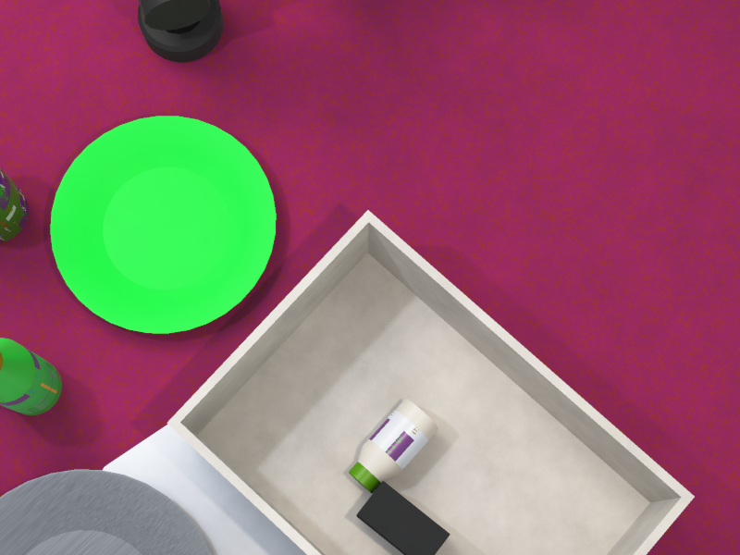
Query: Please report the distance between the lens and point 446,13.
1) 12.5 inches
2) 102.6 inches
3) 25.3 inches
4) 50.9 inches
Result: 4
Query: What distance is the bottle @ 393,446 from the camera at?
1) 85.8 inches
2) 45.2 inches
3) 309.5 inches
4) 163.0 inches
Result: 2
Query: Point 336,511 is how far from the camera?
1) 30.9 inches
2) 46.3 inches
Result: 2
Query: How far off is the plate @ 163,224 from whoever took this picture?
1) 75.9 inches
2) 48.7 inches
3) 118.2 inches
Result: 2
Query: From where this photo was taken, how far away is the box @ 401,523?
1) 44.1 inches
2) 20.7 inches
Result: 1
